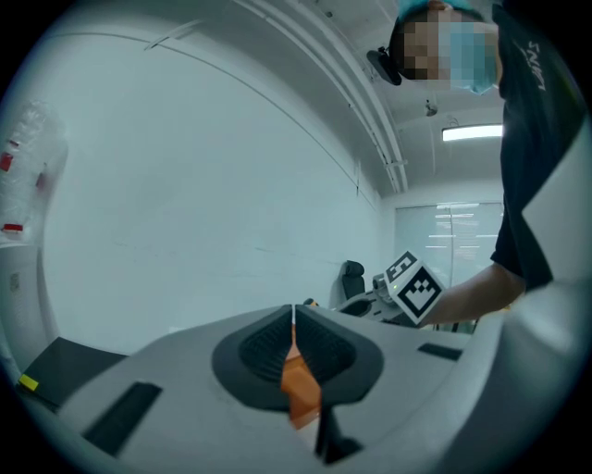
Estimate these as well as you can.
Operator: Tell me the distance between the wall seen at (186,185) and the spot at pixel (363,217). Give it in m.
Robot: 2.07 meters
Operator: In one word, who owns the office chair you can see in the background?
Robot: Unknown
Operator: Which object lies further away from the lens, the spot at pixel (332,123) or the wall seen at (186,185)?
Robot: the spot at pixel (332,123)
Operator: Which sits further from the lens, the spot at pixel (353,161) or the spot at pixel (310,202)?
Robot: the spot at pixel (353,161)
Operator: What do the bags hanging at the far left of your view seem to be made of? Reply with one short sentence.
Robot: They seem to be made of clear plastic.
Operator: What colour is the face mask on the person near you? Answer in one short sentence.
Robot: The face mask is light blue.
